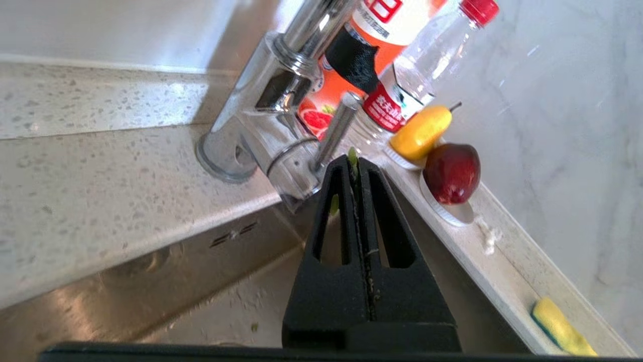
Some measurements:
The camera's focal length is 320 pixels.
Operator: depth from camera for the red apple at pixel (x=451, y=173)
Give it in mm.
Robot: The depth is 451 mm.
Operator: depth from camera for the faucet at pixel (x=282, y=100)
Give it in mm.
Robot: The depth is 218 mm.
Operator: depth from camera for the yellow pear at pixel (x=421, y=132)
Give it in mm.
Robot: The depth is 478 mm.
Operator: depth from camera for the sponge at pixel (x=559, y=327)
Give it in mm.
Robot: The depth is 426 mm.
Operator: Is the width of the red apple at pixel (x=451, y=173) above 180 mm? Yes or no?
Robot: no
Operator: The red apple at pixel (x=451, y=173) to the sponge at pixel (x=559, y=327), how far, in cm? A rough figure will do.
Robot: roughly 25 cm
